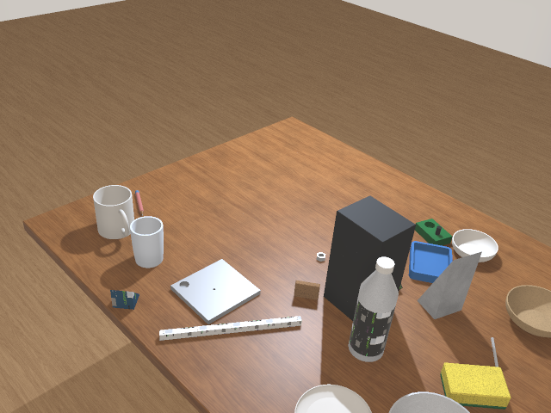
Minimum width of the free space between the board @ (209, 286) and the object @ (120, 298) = 2.5in
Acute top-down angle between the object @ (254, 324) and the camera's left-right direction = 11 deg
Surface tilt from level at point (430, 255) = 2 deg
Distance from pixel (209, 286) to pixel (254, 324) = 5.6in
